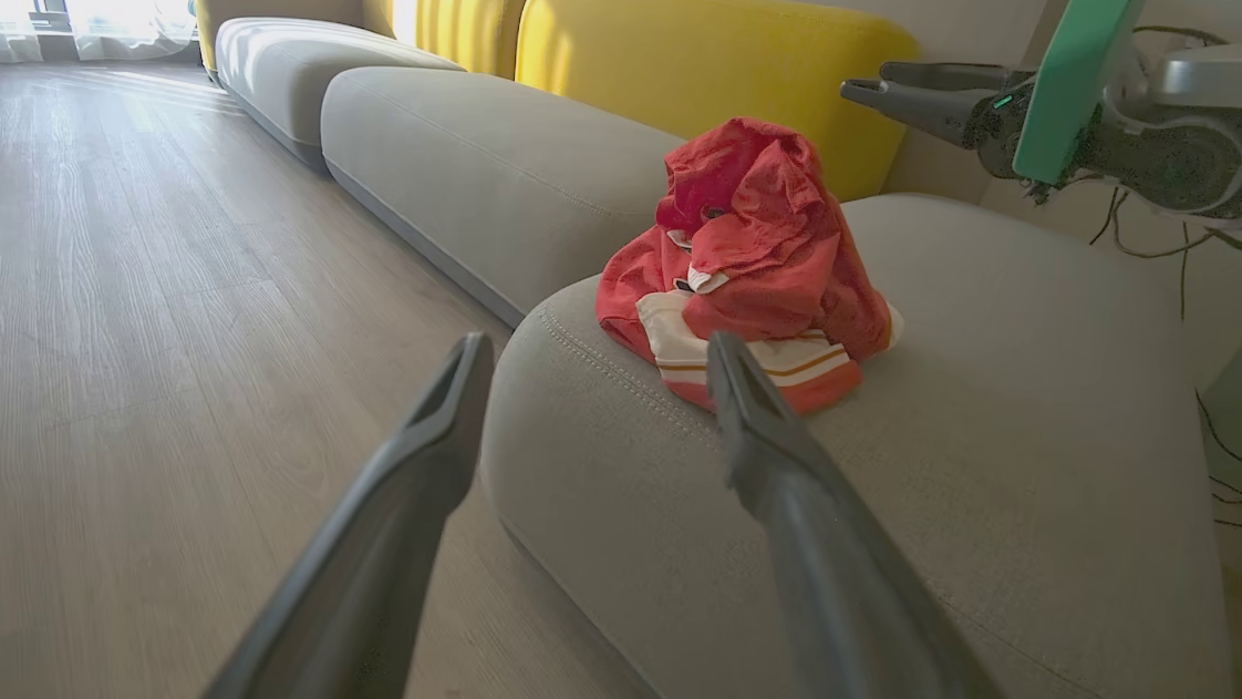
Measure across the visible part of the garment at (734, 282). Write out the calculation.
Real size ≈ 19.9 cm
Edge pixels: (616, 338), (847, 229)
Apparent size = √((847 - 616)² + (338 - 229)²) = 255 px
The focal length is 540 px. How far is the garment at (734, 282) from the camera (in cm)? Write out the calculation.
Distance from the camera = focal length · real size / apparent size = 540 · 19.9 / 255 = 42.1 cm
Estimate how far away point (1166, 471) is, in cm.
40.3
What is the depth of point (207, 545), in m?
0.592
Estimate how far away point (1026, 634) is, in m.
0.286
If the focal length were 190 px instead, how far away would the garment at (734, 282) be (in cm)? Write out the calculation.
Distance from the camera = focal length · real size / apparent size = 190 · 19.9 / 255 = 14.8 cm
